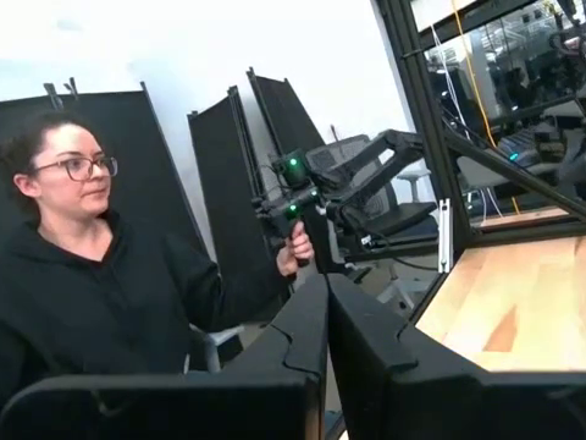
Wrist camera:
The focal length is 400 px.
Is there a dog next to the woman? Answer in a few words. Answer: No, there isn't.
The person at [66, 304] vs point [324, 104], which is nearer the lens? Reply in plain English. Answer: Measured from the camera, the closer of the person at [66, 304] and point [324, 104] is the person at [66, 304].
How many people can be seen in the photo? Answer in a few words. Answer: Just one person.
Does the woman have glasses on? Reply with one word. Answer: Yes
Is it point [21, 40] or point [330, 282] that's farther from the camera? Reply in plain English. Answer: Ranking point [21, 40] and point [330, 282] by depth, the farther comes out as point [21, 40].
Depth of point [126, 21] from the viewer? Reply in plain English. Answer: The distance from the camera to point [126, 21] comes out to 305 cm.
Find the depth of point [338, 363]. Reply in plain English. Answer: Looking through the camera, point [338, 363] is about 9 cm away.
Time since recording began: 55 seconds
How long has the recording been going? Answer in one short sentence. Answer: The recording has been going for 55 seconds.
